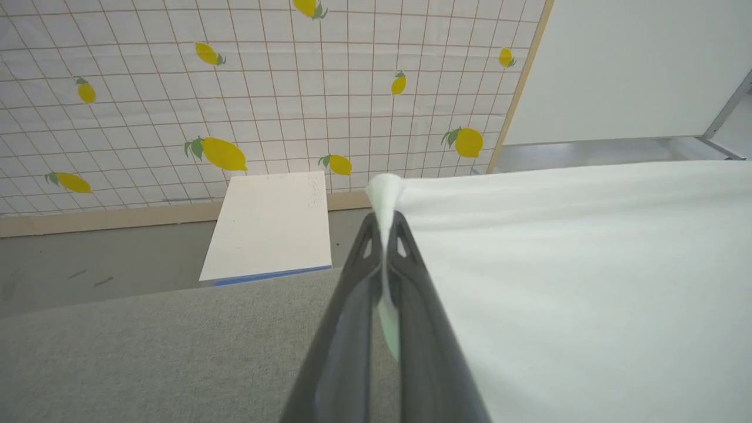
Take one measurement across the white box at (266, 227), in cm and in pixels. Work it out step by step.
Real span ≈ 22.8 cm
Edge pixels: (214, 231), (328, 223)
Span in the image = √((328 - 214)² + (231 - 223)²) = 114 px
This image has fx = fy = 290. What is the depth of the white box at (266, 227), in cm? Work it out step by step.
Distance from the camera = focal length · real span / span in the image = 290 · 22.8 / 114 = 58.0 cm
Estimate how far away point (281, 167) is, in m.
0.707
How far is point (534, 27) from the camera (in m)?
0.594
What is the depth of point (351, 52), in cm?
56.2
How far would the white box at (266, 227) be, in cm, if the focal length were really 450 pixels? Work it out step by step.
Distance from the camera = focal length · real span / span in the image = 450 · 22.8 / 114 = 90.0 cm
